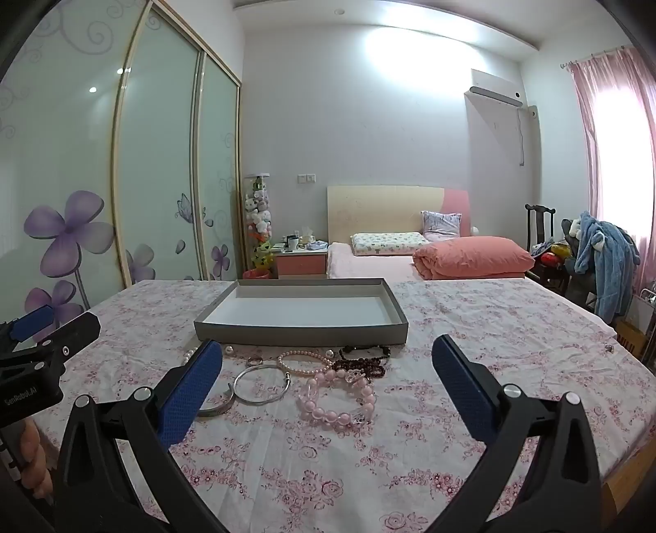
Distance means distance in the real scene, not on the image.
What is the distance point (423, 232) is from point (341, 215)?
0.815 m

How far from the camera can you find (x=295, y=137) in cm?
226.6

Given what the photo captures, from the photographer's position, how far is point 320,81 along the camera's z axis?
2.089 m

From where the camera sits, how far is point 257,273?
2250mm

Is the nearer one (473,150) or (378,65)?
(378,65)

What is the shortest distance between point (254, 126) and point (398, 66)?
5.465 ft

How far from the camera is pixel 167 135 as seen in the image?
3.836ft

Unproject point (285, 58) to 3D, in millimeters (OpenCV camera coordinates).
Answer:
(-451, -2233, 2005)

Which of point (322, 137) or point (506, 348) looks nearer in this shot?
point (506, 348)

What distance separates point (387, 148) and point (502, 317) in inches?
89.81

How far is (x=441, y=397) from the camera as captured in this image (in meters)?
0.235

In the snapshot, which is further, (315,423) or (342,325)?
(342,325)

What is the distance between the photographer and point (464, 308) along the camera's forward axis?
44.2 centimetres

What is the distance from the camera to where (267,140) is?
7.456 feet

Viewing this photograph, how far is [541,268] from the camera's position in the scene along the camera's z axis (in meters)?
1.692

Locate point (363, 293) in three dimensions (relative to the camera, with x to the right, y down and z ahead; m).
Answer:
(0.076, 0.058, 0.529)

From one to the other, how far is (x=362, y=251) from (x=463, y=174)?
1475 millimetres
